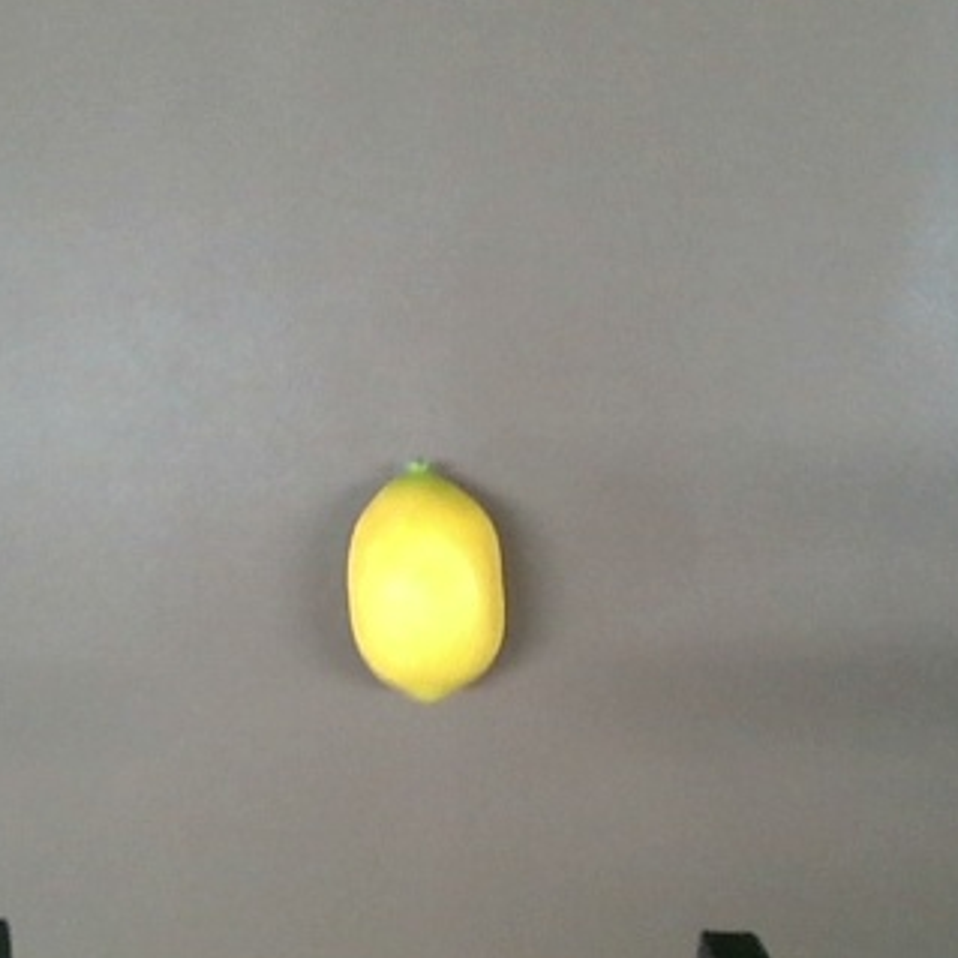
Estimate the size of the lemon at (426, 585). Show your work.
Real size: about 9.3 cm
Edges: (426, 466), (426, 701)
Size in pixels = 701 - 466 = 235 px
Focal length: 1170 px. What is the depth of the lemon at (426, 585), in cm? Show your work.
Distance from the camera = focal length * real size / size in pixels = 1170 * 9.3 / 235 = 46.3 cm
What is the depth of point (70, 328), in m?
0.493
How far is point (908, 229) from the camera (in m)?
0.467
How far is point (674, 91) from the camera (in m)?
0.467
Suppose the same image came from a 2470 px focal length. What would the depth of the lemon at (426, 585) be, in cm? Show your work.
Distance from the camera = focal length * real size / size in pixels = 2470 * 9.3 / 235 = 97.7 cm
